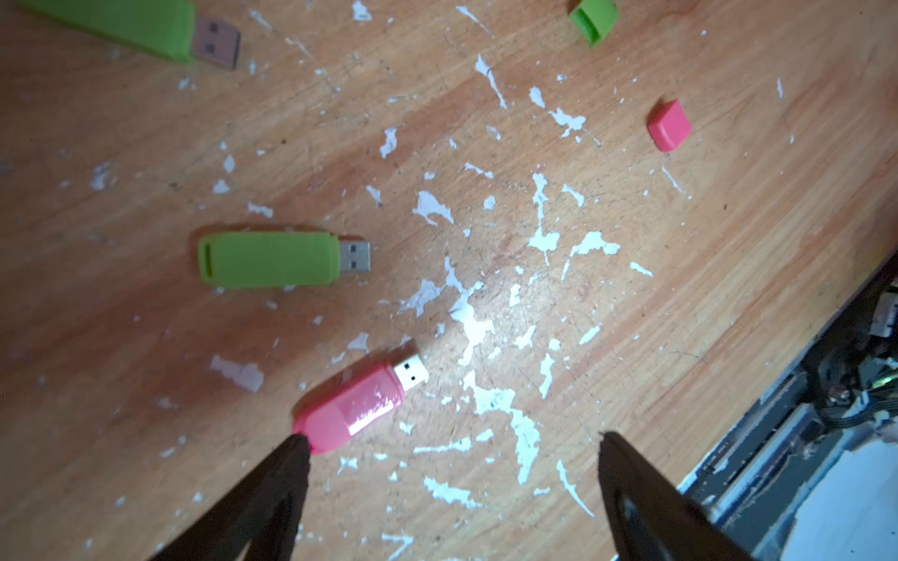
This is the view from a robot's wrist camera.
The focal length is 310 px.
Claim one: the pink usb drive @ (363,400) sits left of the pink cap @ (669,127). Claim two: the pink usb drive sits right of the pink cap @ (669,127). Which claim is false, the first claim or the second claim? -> the second claim
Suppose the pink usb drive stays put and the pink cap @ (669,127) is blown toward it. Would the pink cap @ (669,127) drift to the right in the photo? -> no
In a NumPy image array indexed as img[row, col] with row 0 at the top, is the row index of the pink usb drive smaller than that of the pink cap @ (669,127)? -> no
